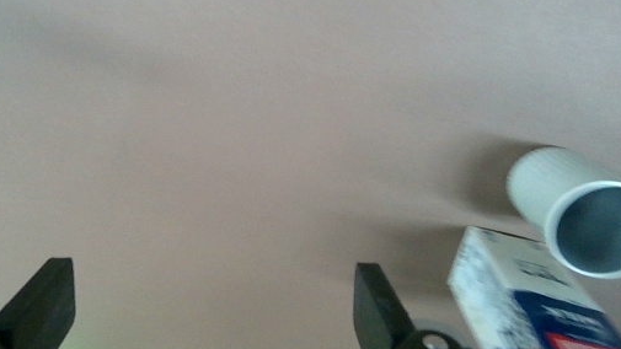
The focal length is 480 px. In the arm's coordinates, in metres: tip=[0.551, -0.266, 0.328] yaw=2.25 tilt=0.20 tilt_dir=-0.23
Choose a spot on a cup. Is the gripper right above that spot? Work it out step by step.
Cup: at (565, 200)
Where the gripper would land: (285, 101)
Error right in the picture ~ 0.228 m
Error up in the picture ~ -0.060 m
Picture right, in the arm's axes = (cos(yaw), sin(yaw)) = (cos(2.25), sin(2.25)) = (-0.628, 0.778)
Picture up, in the arm's axes = (-sin(yaw), cos(yaw)) = (-0.778, -0.628)
Move = error right * picture right + error up * picture up = 0.228 * (-0.628, 0.778) + (-0.060) * (-0.778, -0.628) = (-0.097, 0.215) m
New position = tip + move = (0.551, -0.266) + (-0.097, 0.215) = (0.454, -0.051) m
Length of the move = sqrt((-0.097)**2 + 0.215**2) = 0.236 m
Lined up (within 0.02 m)? 0.236 >= 0.02, so no
